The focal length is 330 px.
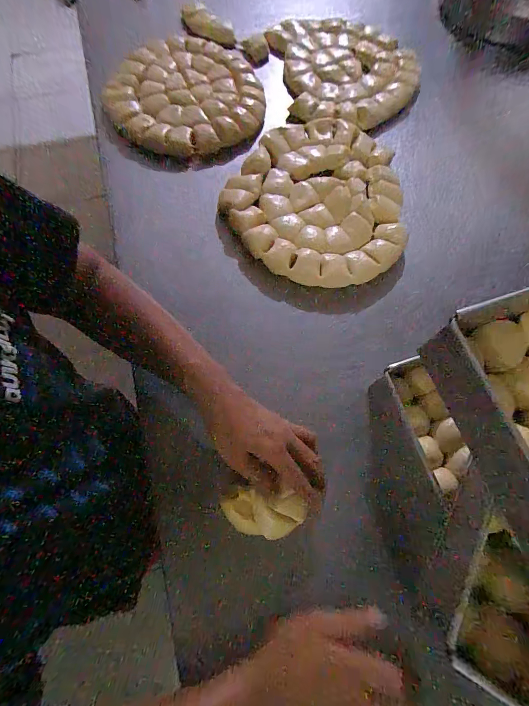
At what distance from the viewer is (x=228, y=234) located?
46.8cm

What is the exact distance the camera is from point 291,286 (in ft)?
1.474

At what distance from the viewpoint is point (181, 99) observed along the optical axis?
54.5 cm

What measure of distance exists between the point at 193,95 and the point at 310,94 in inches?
8.17

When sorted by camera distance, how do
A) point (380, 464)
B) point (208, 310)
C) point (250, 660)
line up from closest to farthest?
point (250, 660) < point (380, 464) < point (208, 310)

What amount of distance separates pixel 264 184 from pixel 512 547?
1.674ft

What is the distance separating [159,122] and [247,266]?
0.305 m

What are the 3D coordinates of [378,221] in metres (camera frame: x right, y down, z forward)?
(0.168, -0.192, 0.480)

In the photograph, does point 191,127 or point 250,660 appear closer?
point 250,660

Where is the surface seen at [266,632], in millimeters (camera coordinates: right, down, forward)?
(2, 250, 293)

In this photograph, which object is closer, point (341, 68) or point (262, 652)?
point (262, 652)

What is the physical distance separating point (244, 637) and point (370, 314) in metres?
0.371

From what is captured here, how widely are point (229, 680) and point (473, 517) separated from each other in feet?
0.817

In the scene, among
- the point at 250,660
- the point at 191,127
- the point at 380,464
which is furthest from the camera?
the point at 191,127

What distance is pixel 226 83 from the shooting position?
567 millimetres

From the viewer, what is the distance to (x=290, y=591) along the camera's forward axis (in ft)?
1.024

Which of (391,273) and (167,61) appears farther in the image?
(167,61)

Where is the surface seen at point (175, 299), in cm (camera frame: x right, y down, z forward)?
(-12.4, -7.4, 45.3)

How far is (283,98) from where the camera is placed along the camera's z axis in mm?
594

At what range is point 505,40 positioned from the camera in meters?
0.531

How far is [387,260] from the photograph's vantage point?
45.2 cm

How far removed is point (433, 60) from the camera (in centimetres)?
53.8

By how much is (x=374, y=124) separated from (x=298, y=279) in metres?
0.350
